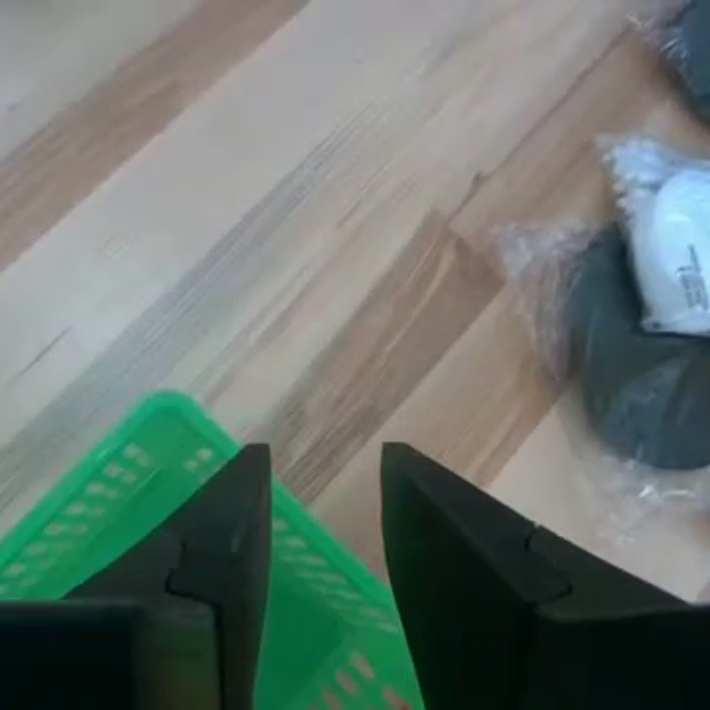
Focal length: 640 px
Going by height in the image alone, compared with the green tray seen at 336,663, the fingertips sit higher.
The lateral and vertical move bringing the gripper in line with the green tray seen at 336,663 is 9 millimetres right and 110 millimetres down.
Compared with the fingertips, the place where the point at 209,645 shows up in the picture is lower.
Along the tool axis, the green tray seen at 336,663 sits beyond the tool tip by 66 millimetres.
